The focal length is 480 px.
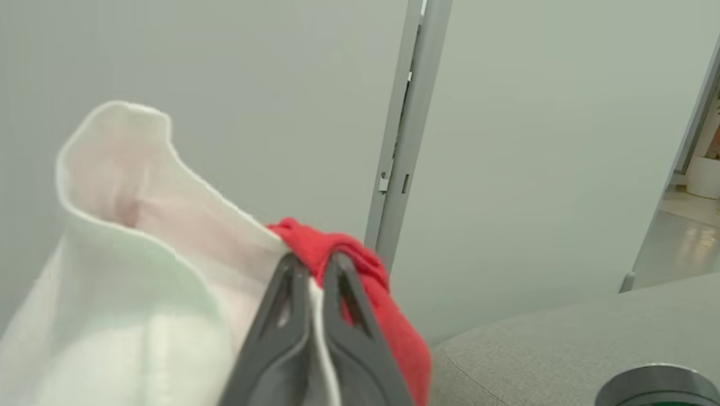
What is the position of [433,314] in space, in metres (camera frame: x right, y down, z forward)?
(0.153, 0.233, 1.001)

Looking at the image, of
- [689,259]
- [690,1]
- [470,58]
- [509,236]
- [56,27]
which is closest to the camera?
[56,27]

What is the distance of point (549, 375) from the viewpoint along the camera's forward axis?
1.848 feet

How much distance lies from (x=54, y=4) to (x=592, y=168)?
3.649ft

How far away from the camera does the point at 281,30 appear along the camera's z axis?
0.621 m

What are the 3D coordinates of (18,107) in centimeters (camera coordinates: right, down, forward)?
(-35.7, -10.2, 46.4)

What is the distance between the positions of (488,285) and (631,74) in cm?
56.6

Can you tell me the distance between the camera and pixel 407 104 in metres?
0.796

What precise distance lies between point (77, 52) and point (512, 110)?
0.742 meters

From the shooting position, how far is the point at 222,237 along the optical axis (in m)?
0.115

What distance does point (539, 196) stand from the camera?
108.2 centimetres

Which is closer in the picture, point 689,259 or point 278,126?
point 278,126

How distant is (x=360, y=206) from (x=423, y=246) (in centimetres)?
18.5

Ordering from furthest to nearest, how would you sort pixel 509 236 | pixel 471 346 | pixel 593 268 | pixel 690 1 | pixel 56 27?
1. pixel 593 268
2. pixel 690 1
3. pixel 509 236
4. pixel 471 346
5. pixel 56 27

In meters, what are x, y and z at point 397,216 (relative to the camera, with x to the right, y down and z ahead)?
(0.065, 0.023, 0.853)

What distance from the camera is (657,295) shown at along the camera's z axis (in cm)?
87.6

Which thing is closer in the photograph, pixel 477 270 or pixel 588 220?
pixel 477 270

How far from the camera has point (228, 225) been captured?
0.115 meters

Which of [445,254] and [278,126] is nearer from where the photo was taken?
[278,126]

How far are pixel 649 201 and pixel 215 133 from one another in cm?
126.2

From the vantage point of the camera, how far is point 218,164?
62.1cm

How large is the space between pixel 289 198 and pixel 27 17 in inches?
15.33

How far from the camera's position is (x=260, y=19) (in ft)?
1.964
